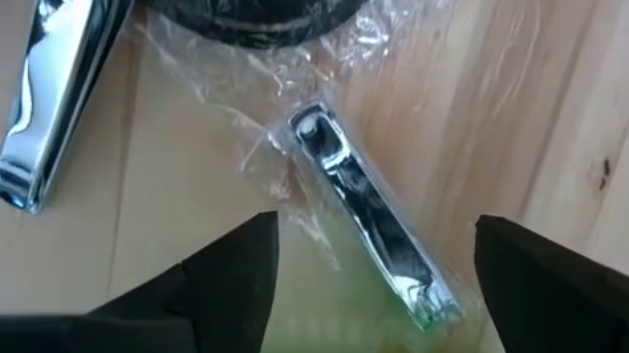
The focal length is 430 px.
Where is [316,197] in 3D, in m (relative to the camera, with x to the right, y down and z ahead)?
(0.001, 0.006, 0.130)

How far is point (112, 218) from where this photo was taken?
0.414ft

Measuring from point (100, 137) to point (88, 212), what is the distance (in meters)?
0.022

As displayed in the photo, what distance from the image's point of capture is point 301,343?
0.144 meters

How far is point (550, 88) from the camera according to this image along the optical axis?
126mm

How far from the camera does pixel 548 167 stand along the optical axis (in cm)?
13.3

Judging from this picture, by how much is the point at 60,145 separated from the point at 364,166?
3.12 inches

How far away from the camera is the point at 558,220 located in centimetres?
13.9

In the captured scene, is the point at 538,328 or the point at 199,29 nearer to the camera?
the point at 538,328

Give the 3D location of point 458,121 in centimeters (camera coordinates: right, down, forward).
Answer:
(4.3, -1.6, 12.6)

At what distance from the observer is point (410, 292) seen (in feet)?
0.431

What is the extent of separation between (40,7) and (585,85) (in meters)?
0.146

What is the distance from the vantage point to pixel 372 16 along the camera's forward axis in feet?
0.376

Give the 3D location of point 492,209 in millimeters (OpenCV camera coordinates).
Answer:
(57, 10, 136)

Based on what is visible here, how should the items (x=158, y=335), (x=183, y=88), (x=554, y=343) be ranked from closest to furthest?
(x=158, y=335) → (x=554, y=343) → (x=183, y=88)

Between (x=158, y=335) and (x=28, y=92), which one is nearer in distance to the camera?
(x=158, y=335)

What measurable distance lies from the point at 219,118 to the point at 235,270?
5.6cm

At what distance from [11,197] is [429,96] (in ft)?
0.383

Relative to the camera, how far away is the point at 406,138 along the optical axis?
12.7 cm

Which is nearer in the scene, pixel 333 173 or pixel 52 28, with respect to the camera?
pixel 52 28

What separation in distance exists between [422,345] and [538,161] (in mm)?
73

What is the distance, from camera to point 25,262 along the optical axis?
0.128 meters

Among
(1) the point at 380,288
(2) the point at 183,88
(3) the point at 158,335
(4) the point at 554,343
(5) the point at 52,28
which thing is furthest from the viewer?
(1) the point at 380,288
